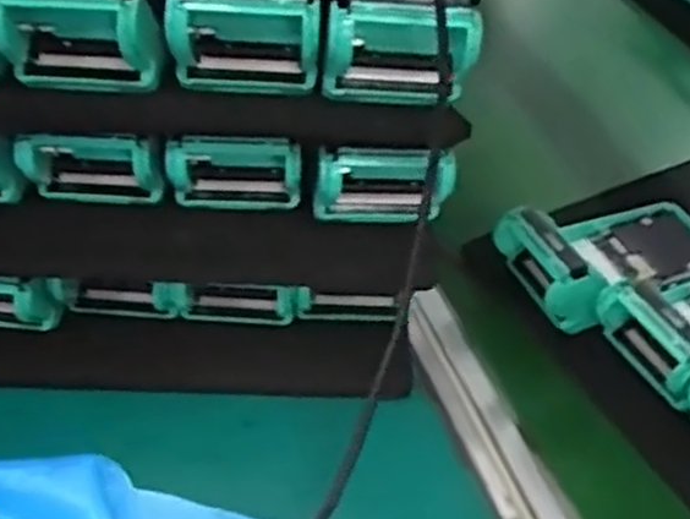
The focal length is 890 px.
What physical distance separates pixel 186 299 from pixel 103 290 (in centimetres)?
5.6

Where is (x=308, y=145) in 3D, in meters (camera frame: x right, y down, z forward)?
(-0.021, -0.066, 0.506)

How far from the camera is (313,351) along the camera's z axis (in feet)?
1.953

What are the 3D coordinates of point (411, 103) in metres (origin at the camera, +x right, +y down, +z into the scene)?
(0.037, -0.086, 0.489)

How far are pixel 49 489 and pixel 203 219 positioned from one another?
0.237 metres

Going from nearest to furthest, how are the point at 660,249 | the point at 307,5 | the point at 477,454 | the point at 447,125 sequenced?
1. the point at 307,5
2. the point at 447,125
3. the point at 477,454
4. the point at 660,249

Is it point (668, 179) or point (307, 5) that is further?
point (668, 179)

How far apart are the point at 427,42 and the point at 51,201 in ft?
0.839

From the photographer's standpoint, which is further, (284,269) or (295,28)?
(284,269)

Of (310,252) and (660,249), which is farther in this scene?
(660,249)

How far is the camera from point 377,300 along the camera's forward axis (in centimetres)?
59.3

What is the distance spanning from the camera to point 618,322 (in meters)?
0.592

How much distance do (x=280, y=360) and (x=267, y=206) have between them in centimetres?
10.6

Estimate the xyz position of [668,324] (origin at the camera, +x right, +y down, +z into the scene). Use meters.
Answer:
(0.198, 0.040, 0.542)

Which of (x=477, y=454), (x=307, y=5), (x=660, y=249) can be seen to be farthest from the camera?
(x=660, y=249)

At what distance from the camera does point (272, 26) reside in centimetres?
45.5

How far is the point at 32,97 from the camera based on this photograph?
0.483 metres

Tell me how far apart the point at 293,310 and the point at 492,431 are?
15.2 centimetres

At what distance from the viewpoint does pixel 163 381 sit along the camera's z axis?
57.8 cm

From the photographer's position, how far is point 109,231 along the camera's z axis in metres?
0.538

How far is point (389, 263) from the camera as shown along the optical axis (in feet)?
1.763

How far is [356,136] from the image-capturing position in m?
0.497

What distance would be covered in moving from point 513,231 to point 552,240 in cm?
2.9
